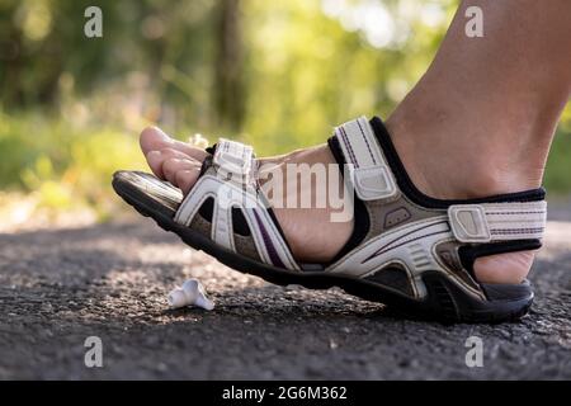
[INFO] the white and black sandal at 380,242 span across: 10 cm
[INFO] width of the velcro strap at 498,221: 2 cm
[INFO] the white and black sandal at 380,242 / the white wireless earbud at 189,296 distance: 12 cm
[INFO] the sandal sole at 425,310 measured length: 26 cm
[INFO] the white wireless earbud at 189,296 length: 3 cm
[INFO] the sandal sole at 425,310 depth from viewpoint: 67 cm
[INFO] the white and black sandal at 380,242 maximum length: 26 cm
